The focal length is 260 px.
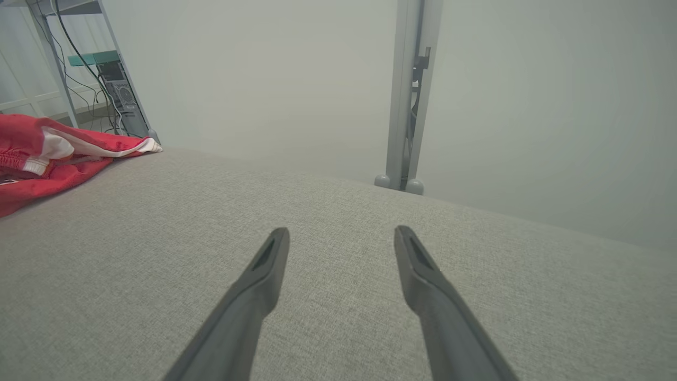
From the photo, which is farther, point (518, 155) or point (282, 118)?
point (282, 118)

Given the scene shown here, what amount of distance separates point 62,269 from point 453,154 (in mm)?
589

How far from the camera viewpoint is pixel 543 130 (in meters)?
0.430

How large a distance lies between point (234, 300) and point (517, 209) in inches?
23.25

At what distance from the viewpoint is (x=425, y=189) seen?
1.964 feet

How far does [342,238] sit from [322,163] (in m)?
0.481

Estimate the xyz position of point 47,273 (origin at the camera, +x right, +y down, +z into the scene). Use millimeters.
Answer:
(-243, 52, 206)

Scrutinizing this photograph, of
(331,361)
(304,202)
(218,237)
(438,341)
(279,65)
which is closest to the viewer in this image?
(438,341)

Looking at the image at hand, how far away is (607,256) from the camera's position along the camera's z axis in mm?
220

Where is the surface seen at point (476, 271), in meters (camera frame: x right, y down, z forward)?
(0.108, 0.047, 0.202)

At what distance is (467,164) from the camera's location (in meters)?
0.524

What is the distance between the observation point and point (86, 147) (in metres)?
0.361

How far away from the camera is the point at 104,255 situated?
221 millimetres

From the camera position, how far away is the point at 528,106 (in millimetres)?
424

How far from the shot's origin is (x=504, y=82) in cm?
42.6

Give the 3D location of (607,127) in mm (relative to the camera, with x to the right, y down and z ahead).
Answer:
(418, -131, 383)

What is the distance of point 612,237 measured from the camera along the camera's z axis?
1.469 feet

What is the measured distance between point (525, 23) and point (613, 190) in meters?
0.310

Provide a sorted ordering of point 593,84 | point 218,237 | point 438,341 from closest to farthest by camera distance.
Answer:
1. point 438,341
2. point 218,237
3. point 593,84

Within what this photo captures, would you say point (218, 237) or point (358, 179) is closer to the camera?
point (218, 237)

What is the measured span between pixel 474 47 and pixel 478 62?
0.024 metres

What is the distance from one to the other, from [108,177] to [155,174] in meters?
0.073
